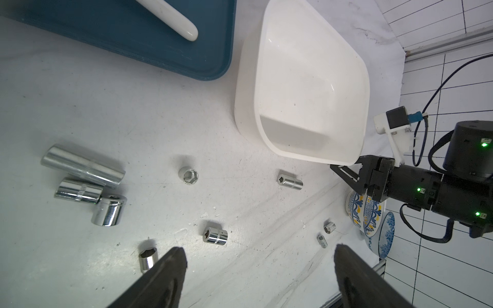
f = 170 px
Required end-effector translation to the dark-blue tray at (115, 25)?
Left: 115 mm, up: 113 mm, forward: 113 mm

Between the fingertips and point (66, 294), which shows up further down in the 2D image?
Point (66, 294)

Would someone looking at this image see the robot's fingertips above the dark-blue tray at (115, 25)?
No

